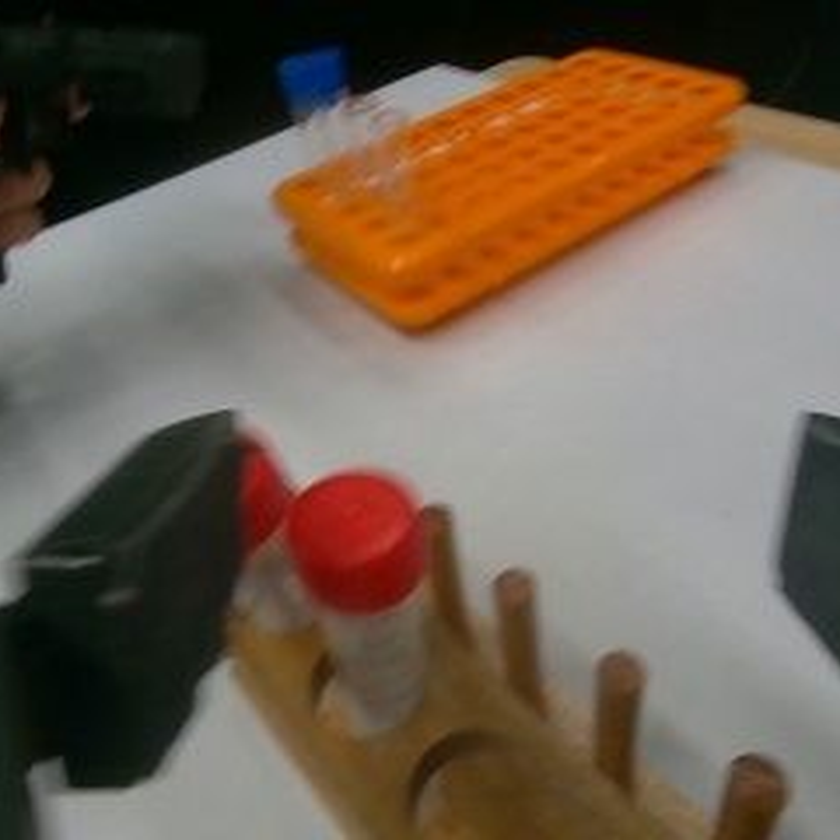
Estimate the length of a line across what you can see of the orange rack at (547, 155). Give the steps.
Physical span ≈ 25.1 cm
Endpoints: (320, 269), (743, 84)
Apparent span = sqrt((743 - 320)^2 + (269 - 84)^2) = 462 px
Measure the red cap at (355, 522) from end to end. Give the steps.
Physical span ≈ 2.2 cm
Endpoints: (355, 470), (355, 610)
Apparent span = 610 - 470 = 140 px
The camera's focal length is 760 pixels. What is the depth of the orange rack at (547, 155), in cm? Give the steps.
Depth = focal length * physical span / apparent span = 760 * 25.1 / 462 = 41.3 cm
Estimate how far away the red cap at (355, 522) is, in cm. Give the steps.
Depth = focal length * physical span / apparent span = 760 * 2.2 / 140 = 11.9 cm
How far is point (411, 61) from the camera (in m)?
1.290
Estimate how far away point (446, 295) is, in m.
0.356
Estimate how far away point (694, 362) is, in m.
0.324
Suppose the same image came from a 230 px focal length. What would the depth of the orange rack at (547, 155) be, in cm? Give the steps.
Depth = focal length * physical span / apparent span = 230 * 25.1 / 462 = 12.5 cm
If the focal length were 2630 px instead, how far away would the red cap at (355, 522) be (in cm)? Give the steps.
Depth = focal length * physical span / apparent span = 2630 * 2.2 / 140 = 41.3 cm
